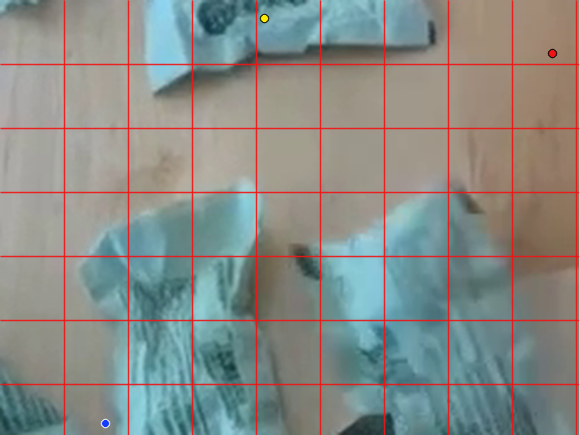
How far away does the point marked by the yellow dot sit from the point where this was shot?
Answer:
0.159 m.
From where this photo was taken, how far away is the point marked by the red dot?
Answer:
0.146 m.
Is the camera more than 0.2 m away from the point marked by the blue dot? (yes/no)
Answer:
No.
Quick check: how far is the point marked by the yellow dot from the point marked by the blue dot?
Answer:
0.079 m.
